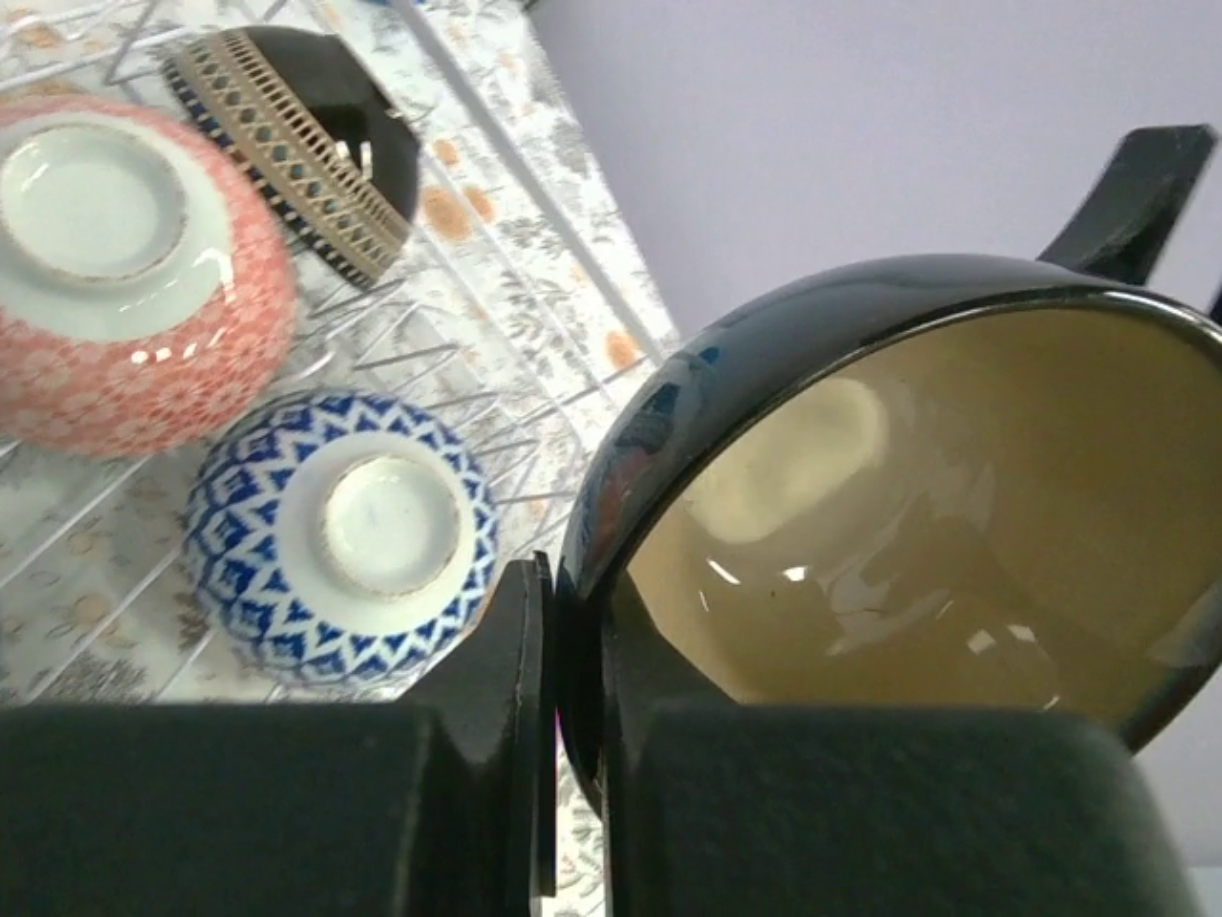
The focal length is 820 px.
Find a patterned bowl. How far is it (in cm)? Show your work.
Pixel: (98, 262)
Opposite edges: (94, 100), (94, 453)
Span in pixels = 453 - 100 = 353 px
Real span ≈ 10.4 cm
Distance = focal length * real span / span in pixels = 820 * 10.4 / 353 = 24.2 cm
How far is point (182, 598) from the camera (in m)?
0.311
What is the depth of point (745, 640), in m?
0.169
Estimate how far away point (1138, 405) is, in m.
0.136
